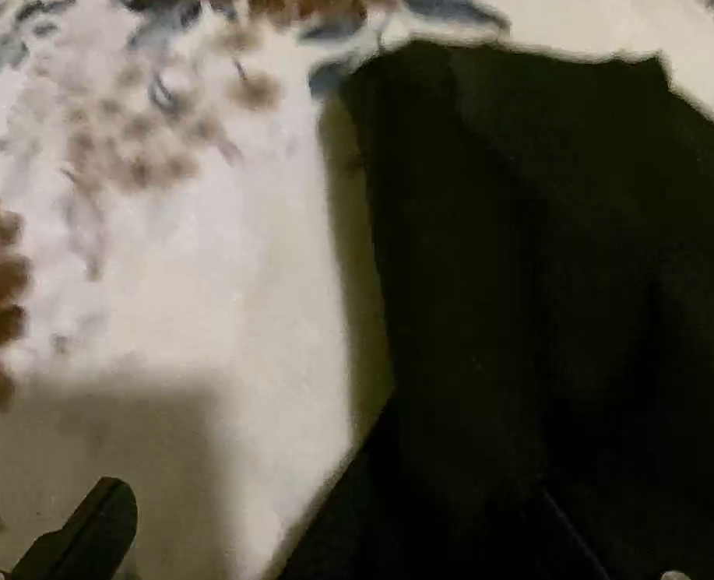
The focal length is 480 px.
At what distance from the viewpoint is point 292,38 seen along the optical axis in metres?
0.228

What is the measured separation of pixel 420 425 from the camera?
139 mm

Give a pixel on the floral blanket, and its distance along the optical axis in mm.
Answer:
(90, 203), 186 mm

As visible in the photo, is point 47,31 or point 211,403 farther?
point 47,31

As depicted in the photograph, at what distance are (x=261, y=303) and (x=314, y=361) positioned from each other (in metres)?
0.029

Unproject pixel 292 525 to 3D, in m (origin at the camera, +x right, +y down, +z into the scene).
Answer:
(-0.020, 0.075, 0.138)

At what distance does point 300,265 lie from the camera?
17.5cm

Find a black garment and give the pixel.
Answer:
(555, 279)

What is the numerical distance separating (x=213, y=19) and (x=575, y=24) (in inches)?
8.72

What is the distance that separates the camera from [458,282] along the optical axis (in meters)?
0.147

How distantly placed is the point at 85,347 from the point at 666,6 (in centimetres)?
46.1

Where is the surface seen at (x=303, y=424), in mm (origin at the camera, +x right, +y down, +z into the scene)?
(-17, 44, 151)

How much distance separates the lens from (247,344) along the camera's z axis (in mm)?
162

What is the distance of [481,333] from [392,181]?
0.063 metres

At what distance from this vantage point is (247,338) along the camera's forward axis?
0.163m

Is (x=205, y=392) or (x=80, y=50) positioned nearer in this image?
(x=205, y=392)

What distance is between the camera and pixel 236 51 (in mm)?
224

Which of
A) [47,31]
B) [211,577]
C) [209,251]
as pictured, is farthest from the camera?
[47,31]

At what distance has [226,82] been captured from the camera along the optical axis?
21.4cm
